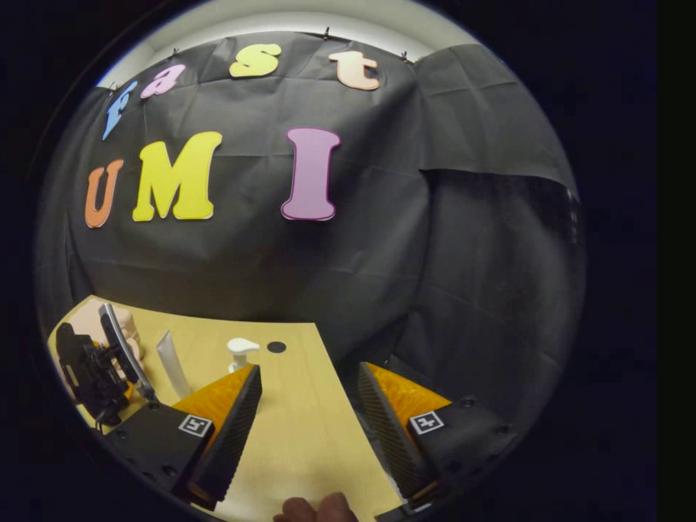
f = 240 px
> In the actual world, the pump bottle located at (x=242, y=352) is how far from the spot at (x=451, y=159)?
889 millimeters.
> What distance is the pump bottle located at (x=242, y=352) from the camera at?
322 millimeters.
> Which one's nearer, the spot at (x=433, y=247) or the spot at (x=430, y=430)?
The spot at (x=430, y=430).
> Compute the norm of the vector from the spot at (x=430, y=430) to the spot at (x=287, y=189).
724 millimeters.
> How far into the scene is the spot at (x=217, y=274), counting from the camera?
678 millimeters.
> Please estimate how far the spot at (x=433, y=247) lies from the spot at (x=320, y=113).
665 millimeters.
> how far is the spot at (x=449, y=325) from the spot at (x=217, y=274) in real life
818 millimeters.
